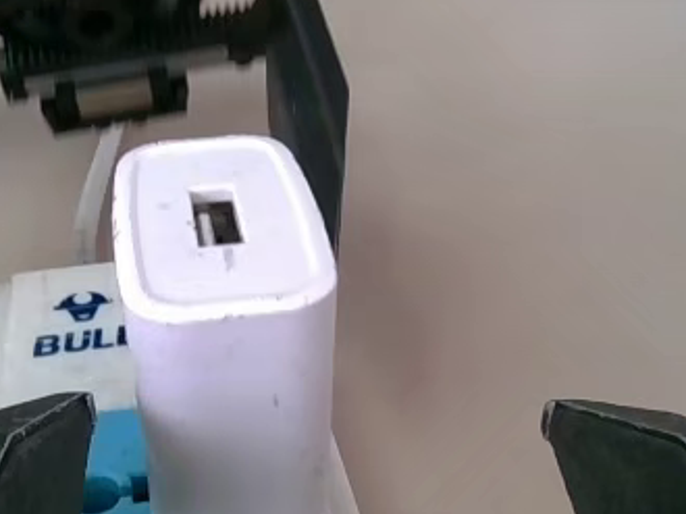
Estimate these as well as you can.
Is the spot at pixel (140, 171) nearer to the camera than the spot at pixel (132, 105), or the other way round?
the spot at pixel (140, 171)
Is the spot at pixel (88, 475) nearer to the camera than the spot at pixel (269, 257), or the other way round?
the spot at pixel (269, 257)
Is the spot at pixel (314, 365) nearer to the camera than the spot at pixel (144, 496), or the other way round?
the spot at pixel (314, 365)
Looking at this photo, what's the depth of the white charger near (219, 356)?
around 8.6 cm
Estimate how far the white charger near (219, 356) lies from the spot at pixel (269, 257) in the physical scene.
around 1.3 cm
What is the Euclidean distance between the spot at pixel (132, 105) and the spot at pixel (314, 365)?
around 12.0 cm
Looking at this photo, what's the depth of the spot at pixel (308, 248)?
around 9.4 cm
